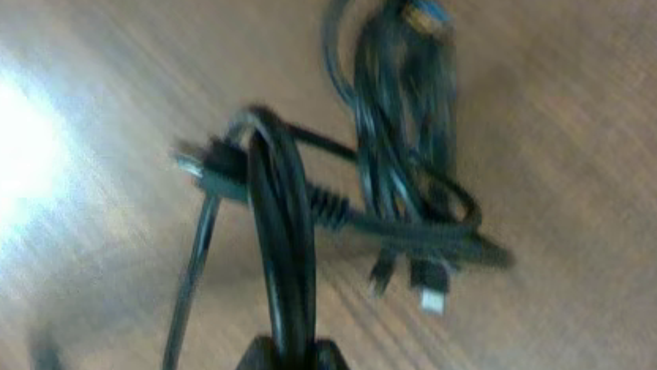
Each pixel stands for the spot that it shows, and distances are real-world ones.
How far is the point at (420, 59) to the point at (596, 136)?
103 mm
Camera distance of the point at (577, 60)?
286 mm
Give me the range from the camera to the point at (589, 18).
284 mm
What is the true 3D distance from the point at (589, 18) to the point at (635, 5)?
23 mm
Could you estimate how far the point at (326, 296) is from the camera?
309 mm
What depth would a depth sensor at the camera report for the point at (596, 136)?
284 mm
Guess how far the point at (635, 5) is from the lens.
281 mm
